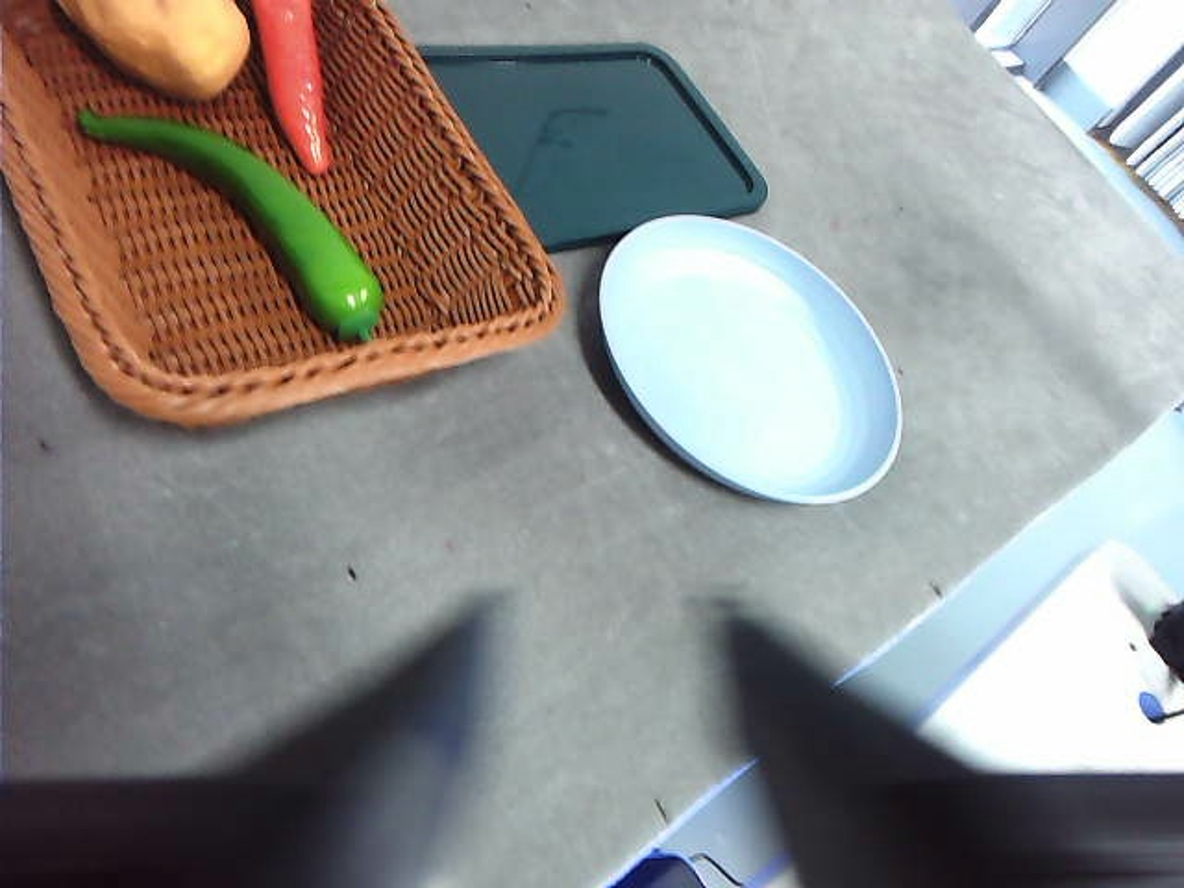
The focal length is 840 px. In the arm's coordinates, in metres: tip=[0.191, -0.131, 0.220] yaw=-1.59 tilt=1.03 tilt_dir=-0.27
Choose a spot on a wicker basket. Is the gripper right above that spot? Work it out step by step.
Wicker basket: pixel (111, 315)
Where the gripper would land: (378, 855)
Offset right in the image ≈ -0.127 m
Offset up in the image ≈ 0.155 m
Image right, in the arm's axes = (cos(yaw), sin(yaw)) = (cos(-1.59), sin(-1.59)) = (-0.019, -1.000)
Image up, in the arm's axes = (-sin(yaw), cos(yaw)) = (1.000, -0.019)
Move = offset right × image right + offset up × image up = -0.127 × (-0.019, -1.000) + 0.155 × (1.000, -0.019) = (0.157, 0.124) m
Goal = tip + move = (0.191, -0.131) + (0.157, 0.124) = (0.348, -0.007) m
Distance to move = √(0.157² + 0.124²) = 0.200 m
Lined up (within 0.02 m)? 0.200 ≥ 0.02, so no
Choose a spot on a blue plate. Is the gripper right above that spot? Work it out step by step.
Blue plate: pixel (748, 361)
Where the gripper would land: (378, 855)
Offset right in the image ≈ 0.175 m
Offset up in the image ≈ 0.277 m
Image right, in the arm's axes = (cos(yaw), sin(yaw)) = (cos(-1.59), sin(-1.59)) = (-0.019, -1.000)
Image up, in the arm's axes = (-sin(yaw), cos(yaw)) = (1.000, -0.019)
Move = offset right × image right + offset up × image up = 0.175 × (-0.019, -1.000) + 0.277 × (1.000, -0.019) = (0.274, -0.180) m
Goal = tip + move = (0.191, -0.131) + (0.274, -0.180) = (0.465, -0.311) m
Distance to move = √(0.274² + (-0.180)²) = 0.328 m
Lined up (within 0.02 m)? 0.328 ≥ 0.02, so no
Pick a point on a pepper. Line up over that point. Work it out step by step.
Pepper: pixel (250, 197)
Where the gripper would land: (378, 855)
Offset right in the image ≈ -0.102 m
Offset up in the image ≈ 0.252 m
Image right, in the arm's axes = (cos(yaw), sin(yaw)) = (cos(-1.59), sin(-1.59)) = (-0.019, -1.000)
Image up, in the arm's axes = (-sin(yaw), cos(yaw)) = (1.000, -0.019)
Move = offset right × image right + offset up × image up = -0.102 × (-0.019, -1.000) + 0.252 × (1.000, -0.019) = (0.254, 0.097) m
Goal = tip + move = (0.191, -0.131) + (0.254, 0.097) = (0.445, -0.034) m
Distance to move = √(0.254² + 0.097²) = 0.272 m
Lined up already (within 0.02 m)? 0.272 ≥ 0.02, so no
